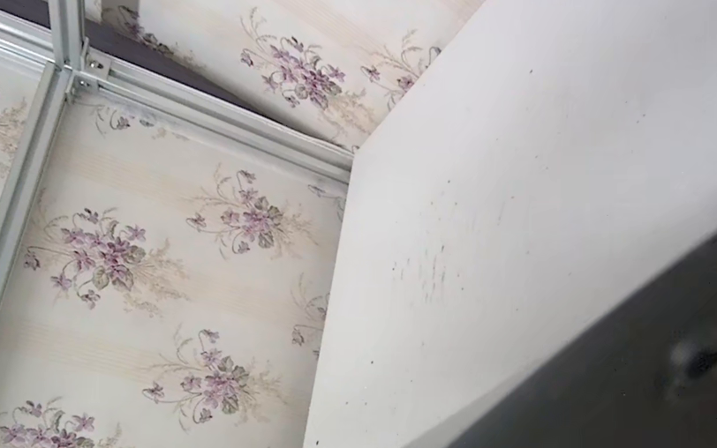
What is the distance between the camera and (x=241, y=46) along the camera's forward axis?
2.600 feet

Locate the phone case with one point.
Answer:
(612, 404)

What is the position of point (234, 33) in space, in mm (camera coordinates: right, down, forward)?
(-153, -212, 775)

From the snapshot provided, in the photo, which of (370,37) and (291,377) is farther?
(291,377)

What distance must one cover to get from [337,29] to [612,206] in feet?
1.51

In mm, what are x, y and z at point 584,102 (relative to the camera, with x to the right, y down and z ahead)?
(139, -66, 389)

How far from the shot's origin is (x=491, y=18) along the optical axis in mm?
564

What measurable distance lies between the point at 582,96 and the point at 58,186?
62.3 cm

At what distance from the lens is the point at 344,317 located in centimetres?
68.8

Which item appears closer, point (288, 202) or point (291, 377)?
point (291, 377)

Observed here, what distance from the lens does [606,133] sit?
360mm

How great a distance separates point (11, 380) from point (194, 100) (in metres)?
0.40

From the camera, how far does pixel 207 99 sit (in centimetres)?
82.5

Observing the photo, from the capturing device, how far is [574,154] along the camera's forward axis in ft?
1.25

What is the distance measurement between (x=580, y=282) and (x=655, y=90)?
0.10 meters

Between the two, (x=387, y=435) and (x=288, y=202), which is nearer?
(x=387, y=435)

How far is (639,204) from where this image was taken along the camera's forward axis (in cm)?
31.3

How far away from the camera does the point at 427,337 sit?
1.577ft
